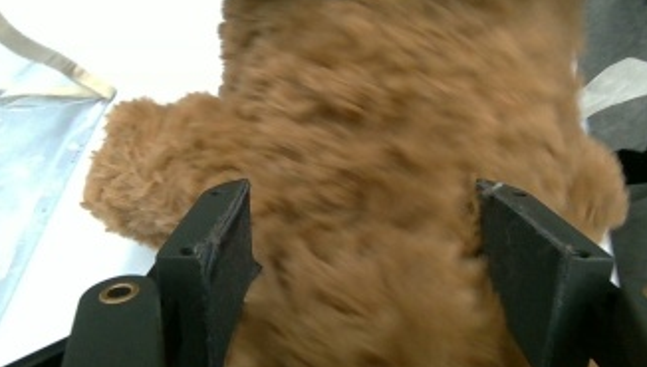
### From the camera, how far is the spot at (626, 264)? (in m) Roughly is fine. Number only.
0.30

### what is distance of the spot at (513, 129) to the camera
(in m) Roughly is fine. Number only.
0.10

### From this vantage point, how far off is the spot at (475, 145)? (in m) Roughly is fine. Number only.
0.10

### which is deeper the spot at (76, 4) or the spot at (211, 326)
spot at (76, 4)

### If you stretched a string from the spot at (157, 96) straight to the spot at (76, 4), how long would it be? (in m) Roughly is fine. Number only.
0.13

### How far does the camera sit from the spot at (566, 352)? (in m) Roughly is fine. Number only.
0.07

